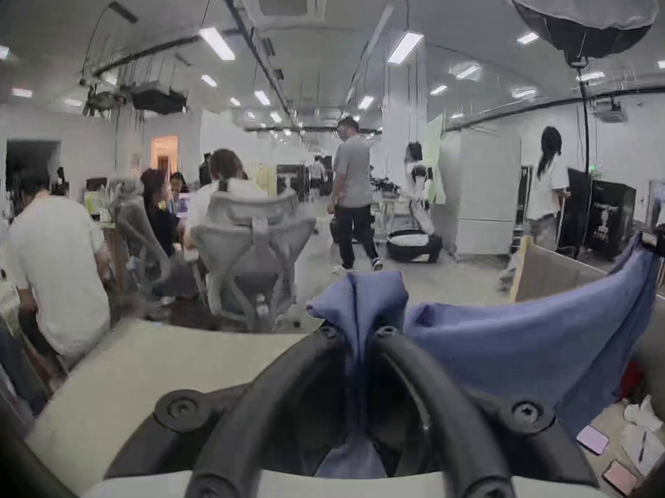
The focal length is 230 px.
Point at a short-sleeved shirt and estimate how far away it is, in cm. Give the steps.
Position in the image: (351, 161)
Edges: (351, 137), (353, 207)
Apparent size = √((353 − 351)² + (207 − 137)²) = 70 px
Real size ≈ 68.0 cm
Depth = focal length × real size / apparent size = 230 × 68.0 / 70 = 223.4 cm
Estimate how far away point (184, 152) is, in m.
4.998
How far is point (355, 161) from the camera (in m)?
2.166
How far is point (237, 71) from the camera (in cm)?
513.0
